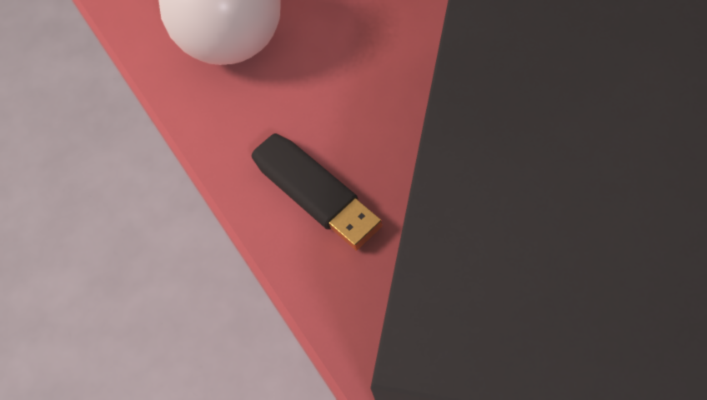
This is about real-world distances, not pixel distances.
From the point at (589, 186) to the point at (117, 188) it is 37 inches.
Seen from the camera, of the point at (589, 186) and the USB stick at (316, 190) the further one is the USB stick at (316, 190).
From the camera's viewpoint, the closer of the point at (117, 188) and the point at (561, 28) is the point at (561, 28).
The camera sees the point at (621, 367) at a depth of 6 inches.
